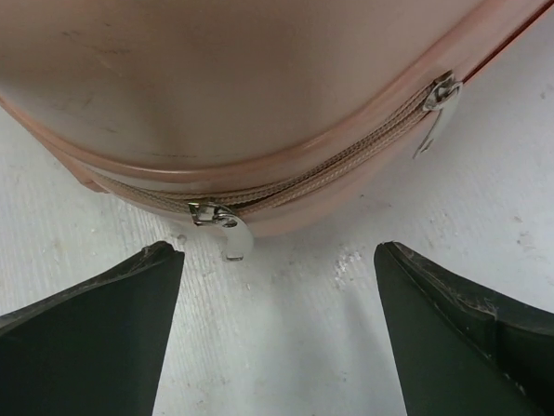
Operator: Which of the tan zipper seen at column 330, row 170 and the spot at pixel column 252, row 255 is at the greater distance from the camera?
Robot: The spot at pixel column 252, row 255
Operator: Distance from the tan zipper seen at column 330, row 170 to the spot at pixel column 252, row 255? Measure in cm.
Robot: 12.4 centimeters
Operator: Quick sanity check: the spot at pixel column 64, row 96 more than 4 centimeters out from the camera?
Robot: Yes
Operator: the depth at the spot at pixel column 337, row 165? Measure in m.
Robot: 0.130 meters
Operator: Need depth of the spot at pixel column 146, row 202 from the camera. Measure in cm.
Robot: 13.7 centimeters
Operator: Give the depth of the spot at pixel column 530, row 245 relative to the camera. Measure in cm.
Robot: 22.8 centimeters
